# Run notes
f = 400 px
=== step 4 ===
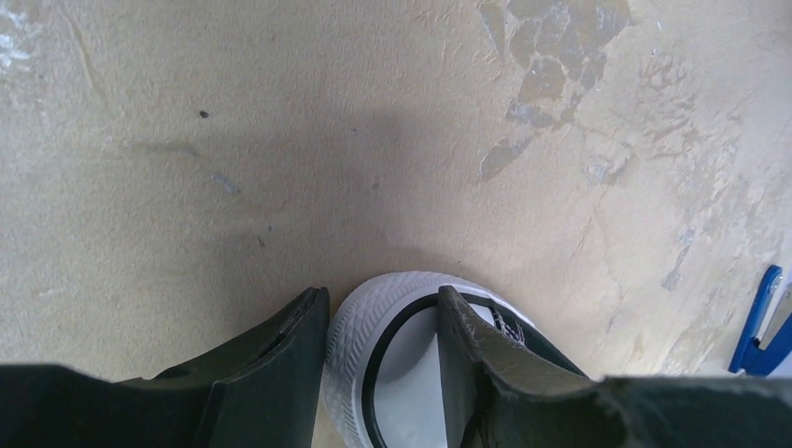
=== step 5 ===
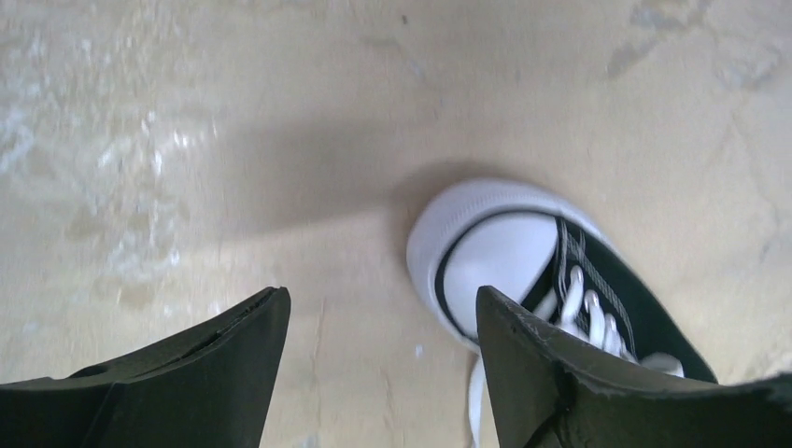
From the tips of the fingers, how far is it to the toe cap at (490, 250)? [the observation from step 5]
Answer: Distance is 7.0 cm.
